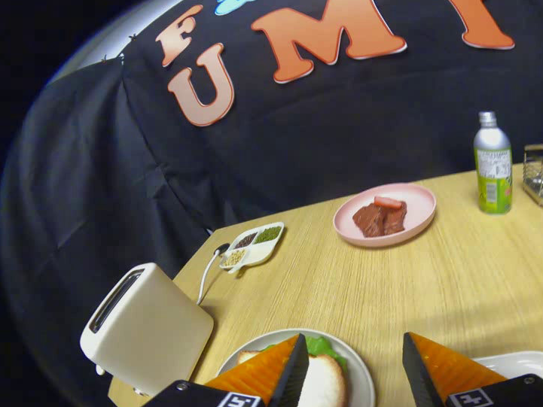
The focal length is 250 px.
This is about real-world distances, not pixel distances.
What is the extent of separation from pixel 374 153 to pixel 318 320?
0.521 meters

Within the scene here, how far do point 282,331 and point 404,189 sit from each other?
414 millimetres

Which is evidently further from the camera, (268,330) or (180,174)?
(180,174)

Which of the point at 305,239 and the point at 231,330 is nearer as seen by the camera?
the point at 231,330

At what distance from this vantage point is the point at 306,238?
0.524 m

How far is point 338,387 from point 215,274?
1.497ft

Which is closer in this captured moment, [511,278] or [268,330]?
[511,278]

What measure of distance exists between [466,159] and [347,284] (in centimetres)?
50.1

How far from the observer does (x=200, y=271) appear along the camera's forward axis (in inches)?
25.60

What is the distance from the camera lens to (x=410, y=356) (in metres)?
0.089

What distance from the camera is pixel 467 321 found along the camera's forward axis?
170mm

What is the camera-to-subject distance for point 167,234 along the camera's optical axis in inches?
42.87

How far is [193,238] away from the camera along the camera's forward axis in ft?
3.782

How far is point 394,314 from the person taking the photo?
0.240m

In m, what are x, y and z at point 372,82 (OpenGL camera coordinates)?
(0.219, 0.365, -0.524)

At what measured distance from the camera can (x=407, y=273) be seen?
28.8cm

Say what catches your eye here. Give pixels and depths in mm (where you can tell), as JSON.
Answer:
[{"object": "leafy greens", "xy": [325, 346], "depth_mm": 223}, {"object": "metal bottle", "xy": [492, 164], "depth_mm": 249}, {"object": "white tray", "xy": [532, 363], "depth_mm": 69}, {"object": "toaster", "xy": [146, 328]}, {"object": "pink plate", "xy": [415, 208], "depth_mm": 418}, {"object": "wooden table", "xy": [506, 287], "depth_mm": 169}]

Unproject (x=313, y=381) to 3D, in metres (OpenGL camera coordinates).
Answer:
(0.025, -0.199, -0.183)
